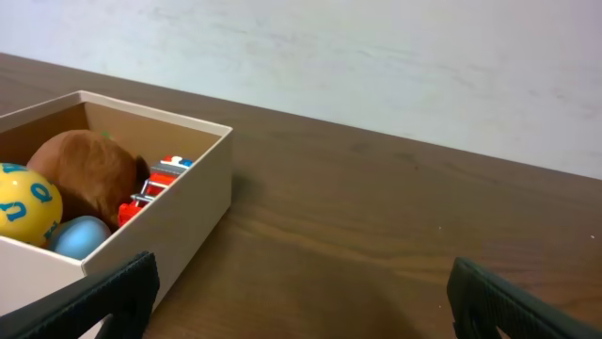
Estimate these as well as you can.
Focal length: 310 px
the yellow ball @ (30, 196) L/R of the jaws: left
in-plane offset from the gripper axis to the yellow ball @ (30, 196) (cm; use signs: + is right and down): -18, 3
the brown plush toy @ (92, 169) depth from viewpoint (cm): 26
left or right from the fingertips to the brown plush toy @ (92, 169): left
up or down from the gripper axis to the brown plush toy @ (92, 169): down
